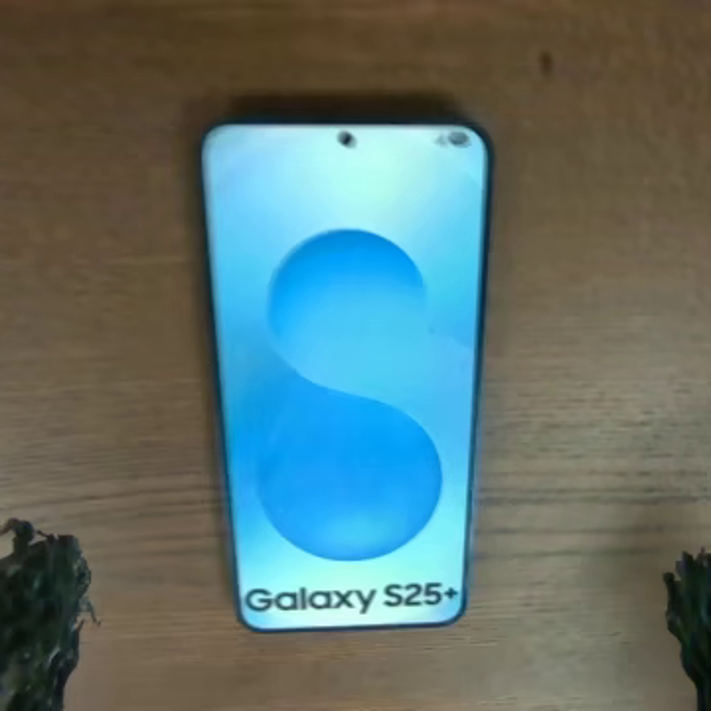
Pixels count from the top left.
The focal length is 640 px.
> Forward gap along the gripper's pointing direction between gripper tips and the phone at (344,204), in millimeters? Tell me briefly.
99 millimetres from the fingertips.
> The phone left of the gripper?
Yes
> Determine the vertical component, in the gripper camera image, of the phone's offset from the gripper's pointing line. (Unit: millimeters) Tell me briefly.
Around 34 millimetres up, I think.
